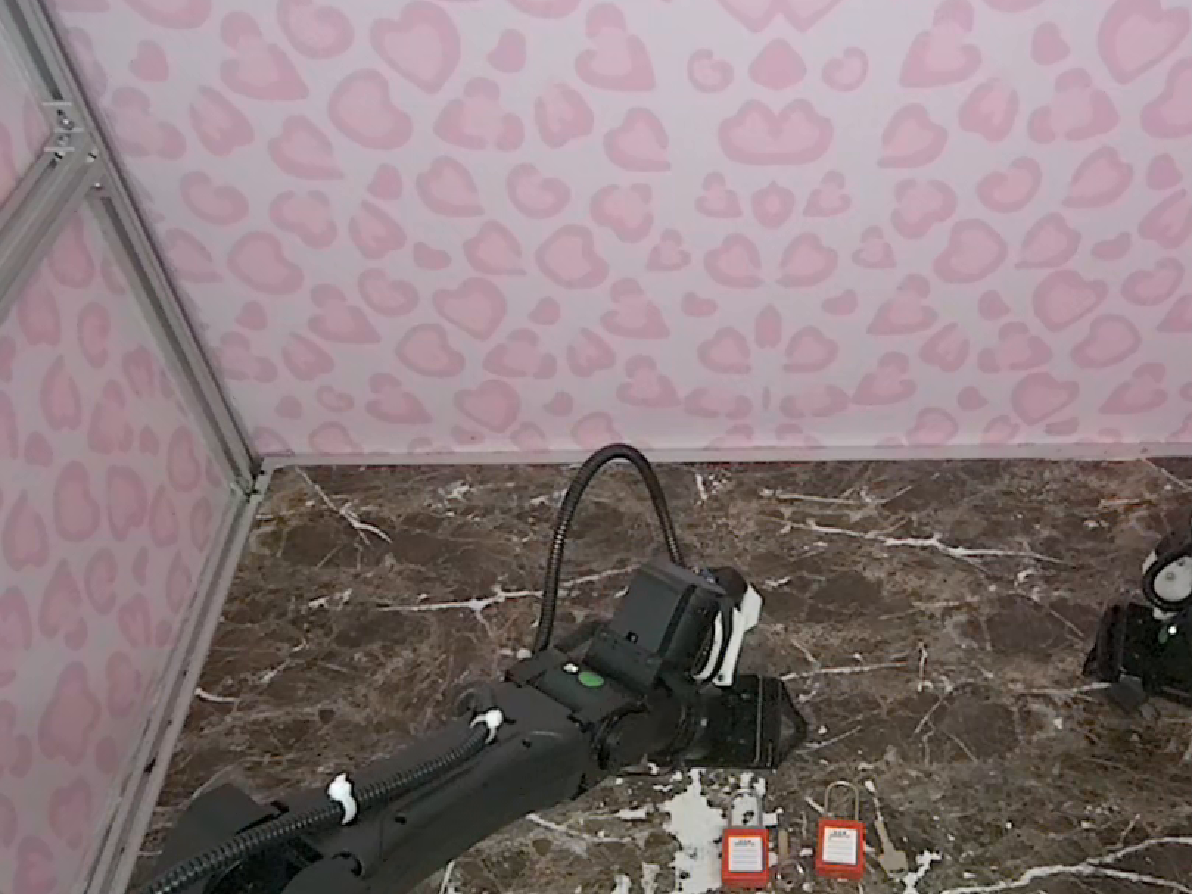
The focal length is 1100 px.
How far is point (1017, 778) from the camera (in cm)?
97.6
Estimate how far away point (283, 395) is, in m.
1.202
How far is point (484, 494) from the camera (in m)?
1.207
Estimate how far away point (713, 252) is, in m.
1.069
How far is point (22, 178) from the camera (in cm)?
89.1
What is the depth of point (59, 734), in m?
0.949
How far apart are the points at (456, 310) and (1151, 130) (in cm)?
67.9
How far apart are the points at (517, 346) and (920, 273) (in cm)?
41.9
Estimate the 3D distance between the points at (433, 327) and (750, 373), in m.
0.334
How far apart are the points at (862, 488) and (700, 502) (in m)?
0.178
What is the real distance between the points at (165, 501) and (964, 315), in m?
0.841
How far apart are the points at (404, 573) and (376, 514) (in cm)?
9.1
